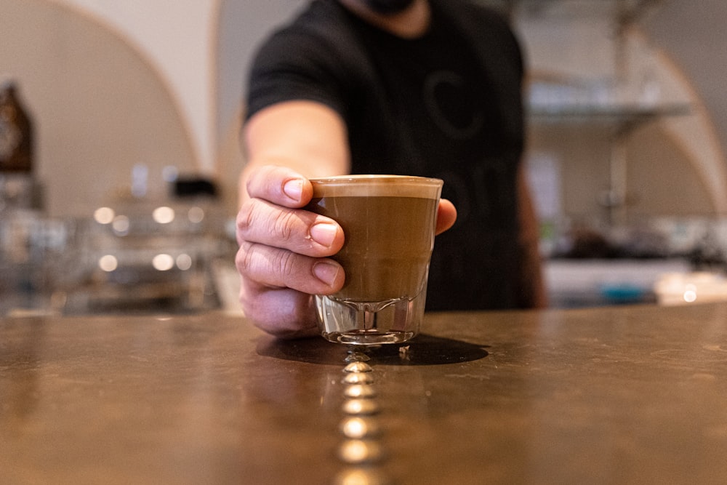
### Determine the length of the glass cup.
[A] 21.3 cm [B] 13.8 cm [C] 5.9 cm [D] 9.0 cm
D

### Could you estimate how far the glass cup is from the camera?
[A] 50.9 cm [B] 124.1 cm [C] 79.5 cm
A

